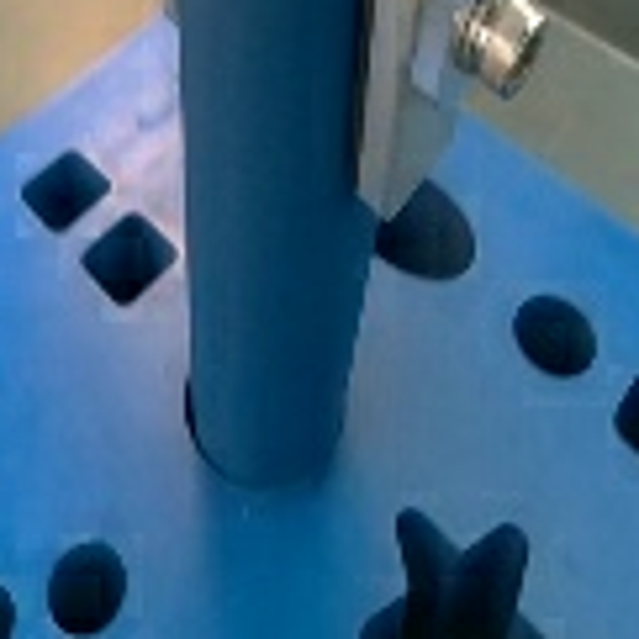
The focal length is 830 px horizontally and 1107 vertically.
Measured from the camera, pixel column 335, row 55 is 11.4 cm away.
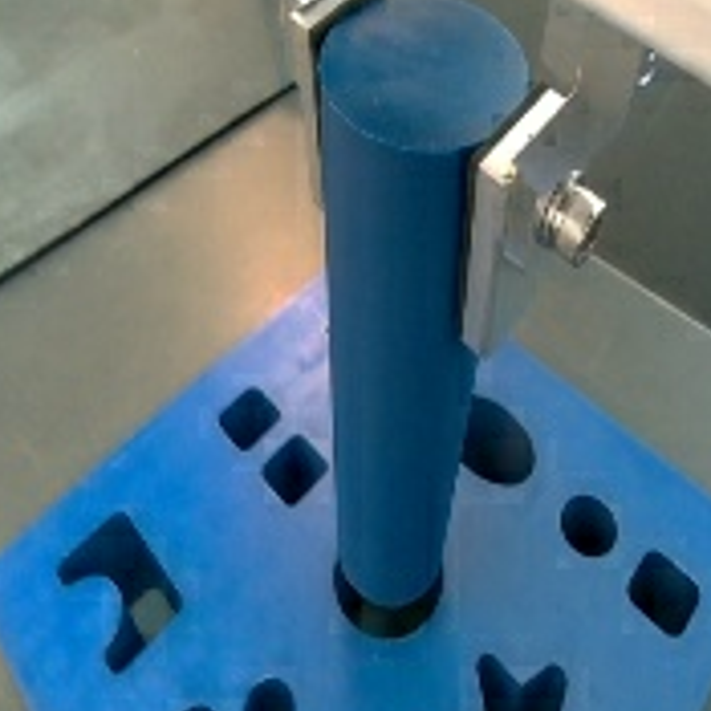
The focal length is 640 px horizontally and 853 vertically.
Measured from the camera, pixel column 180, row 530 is 26.2 cm away.
